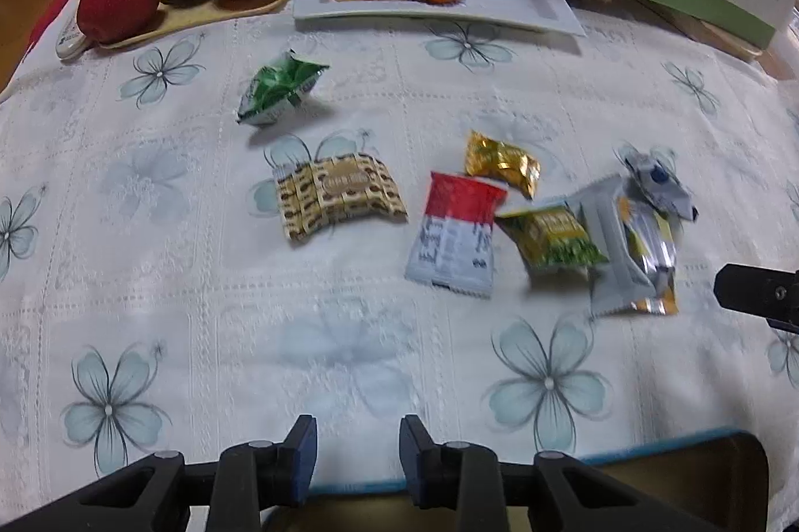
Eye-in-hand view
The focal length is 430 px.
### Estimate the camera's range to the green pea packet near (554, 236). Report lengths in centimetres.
20.7 centimetres

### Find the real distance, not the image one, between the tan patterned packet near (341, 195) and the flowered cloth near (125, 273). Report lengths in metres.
0.143 metres

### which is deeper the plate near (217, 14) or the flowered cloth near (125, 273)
the plate

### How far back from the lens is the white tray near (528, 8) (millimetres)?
297 millimetres

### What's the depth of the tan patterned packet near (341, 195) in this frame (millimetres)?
229 millimetres

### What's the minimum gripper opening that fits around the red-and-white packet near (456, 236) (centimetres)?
4.2 centimetres

